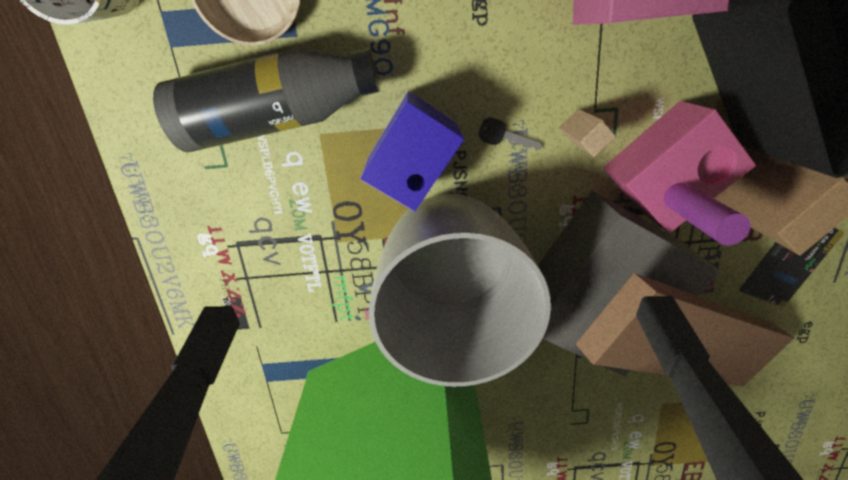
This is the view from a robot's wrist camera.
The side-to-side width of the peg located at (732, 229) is 0.8 inches.
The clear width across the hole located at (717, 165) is 1.1 inches.
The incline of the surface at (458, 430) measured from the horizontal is 90°.
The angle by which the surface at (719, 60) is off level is 90°.
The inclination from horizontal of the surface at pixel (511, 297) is 84°.
